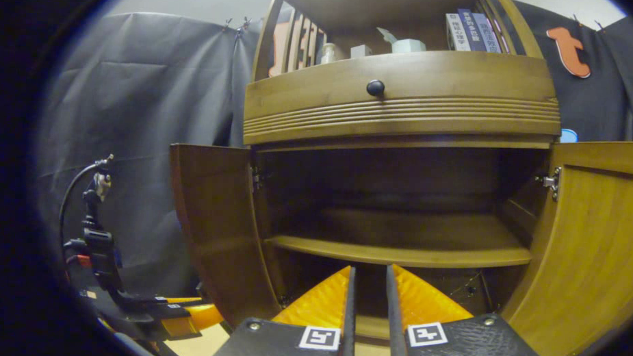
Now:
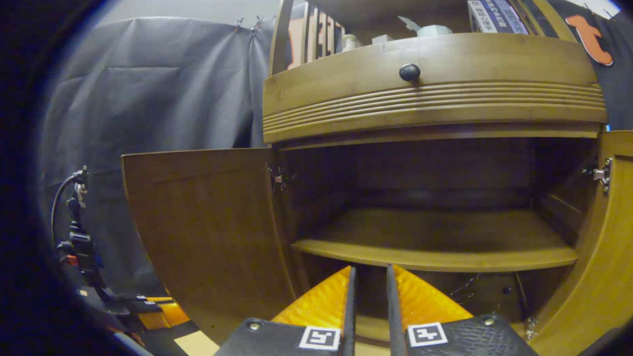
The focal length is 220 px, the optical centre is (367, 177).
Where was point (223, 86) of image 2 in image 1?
[206, 86]
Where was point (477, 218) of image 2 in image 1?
[440, 220]
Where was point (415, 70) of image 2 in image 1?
[380, 86]
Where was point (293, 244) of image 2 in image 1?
[267, 239]
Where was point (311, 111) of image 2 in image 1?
[288, 117]
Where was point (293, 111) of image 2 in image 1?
[271, 116]
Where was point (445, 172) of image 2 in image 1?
[412, 176]
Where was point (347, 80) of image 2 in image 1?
[321, 91]
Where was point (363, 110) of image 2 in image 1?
[333, 119]
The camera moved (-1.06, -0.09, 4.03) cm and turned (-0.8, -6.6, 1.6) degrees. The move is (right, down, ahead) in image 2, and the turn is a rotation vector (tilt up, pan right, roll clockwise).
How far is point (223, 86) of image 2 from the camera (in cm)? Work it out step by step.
Match in image 1: (206, 86)
Lens distortion: too large to triangulate
Estimated depth ~ 69.4 cm
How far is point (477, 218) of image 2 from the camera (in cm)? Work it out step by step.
Match in image 1: (440, 220)
Lens distortion: too large to triangulate
Estimated depth ~ 48.8 cm
